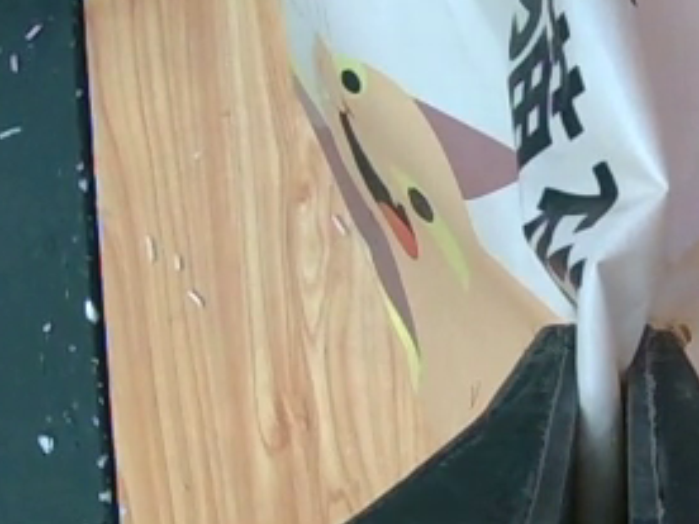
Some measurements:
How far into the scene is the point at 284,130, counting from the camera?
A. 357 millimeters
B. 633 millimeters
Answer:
A
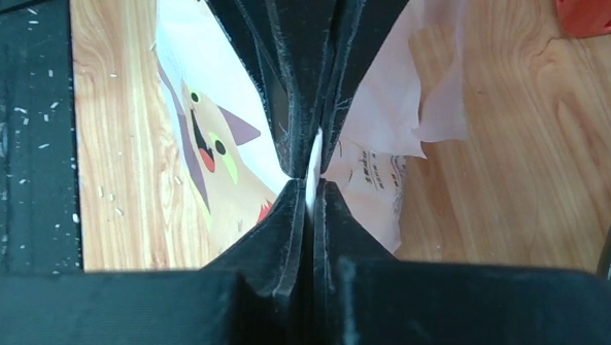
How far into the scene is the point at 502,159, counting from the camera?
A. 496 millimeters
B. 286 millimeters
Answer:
B
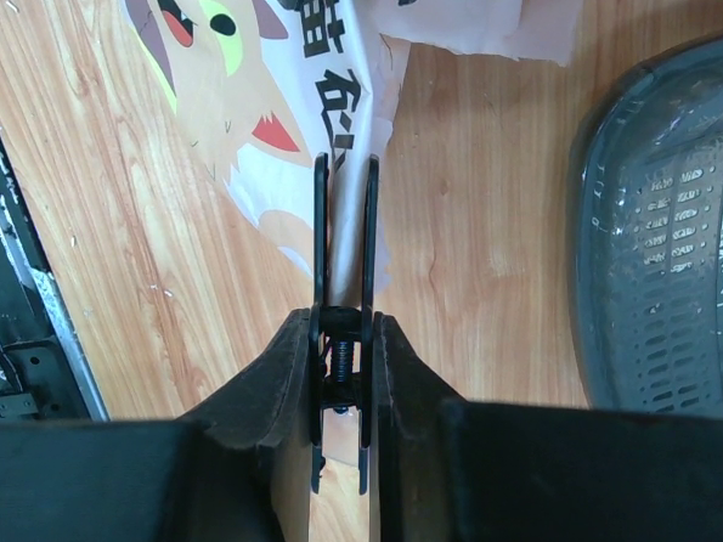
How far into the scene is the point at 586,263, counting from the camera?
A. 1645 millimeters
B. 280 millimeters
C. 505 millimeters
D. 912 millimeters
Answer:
B
